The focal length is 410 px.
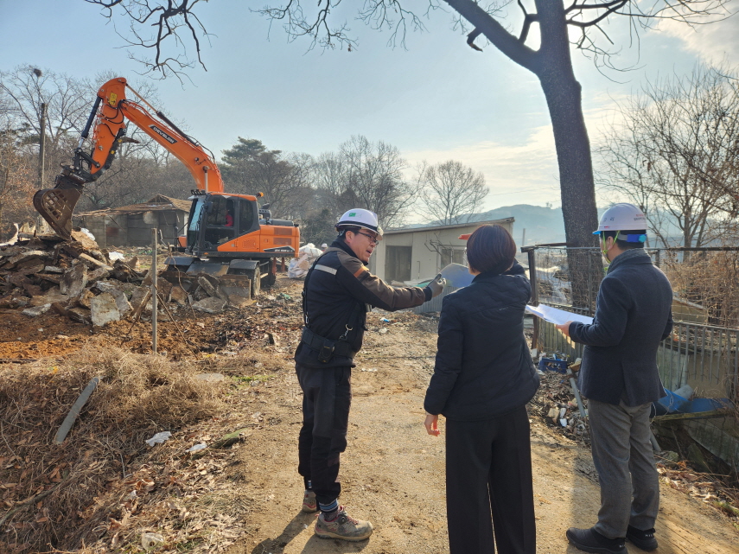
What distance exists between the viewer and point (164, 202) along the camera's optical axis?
95.6 ft

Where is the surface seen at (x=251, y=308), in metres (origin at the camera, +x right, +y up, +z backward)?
(-3.00, -0.82, -10.52)

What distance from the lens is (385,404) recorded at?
15.9 feet

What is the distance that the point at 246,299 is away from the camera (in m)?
10.8

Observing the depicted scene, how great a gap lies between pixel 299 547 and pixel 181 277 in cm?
892

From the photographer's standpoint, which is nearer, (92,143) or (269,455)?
(269,455)

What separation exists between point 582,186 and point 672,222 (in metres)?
5.71

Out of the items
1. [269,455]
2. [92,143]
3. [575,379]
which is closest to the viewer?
[269,455]

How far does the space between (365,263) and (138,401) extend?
124 inches

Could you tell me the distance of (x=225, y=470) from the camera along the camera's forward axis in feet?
11.1

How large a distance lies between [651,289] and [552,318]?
0.63 metres

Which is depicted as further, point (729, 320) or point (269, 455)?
point (729, 320)

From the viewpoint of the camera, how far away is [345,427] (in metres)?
2.53

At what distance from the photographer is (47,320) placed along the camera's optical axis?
25.5 ft

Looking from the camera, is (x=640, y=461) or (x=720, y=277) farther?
(x=720, y=277)

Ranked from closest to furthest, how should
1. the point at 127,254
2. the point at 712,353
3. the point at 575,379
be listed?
the point at 712,353
the point at 575,379
the point at 127,254

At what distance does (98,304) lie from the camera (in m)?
7.75

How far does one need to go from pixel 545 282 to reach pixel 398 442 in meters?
3.77

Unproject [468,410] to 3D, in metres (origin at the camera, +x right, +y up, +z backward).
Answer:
(0.47, -0.63, -1.94)

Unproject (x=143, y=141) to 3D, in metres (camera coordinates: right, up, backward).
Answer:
(-17.09, 10.24, -31.14)

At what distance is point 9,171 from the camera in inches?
687

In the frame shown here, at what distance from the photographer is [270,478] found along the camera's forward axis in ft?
10.5

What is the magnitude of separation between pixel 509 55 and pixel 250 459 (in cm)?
731
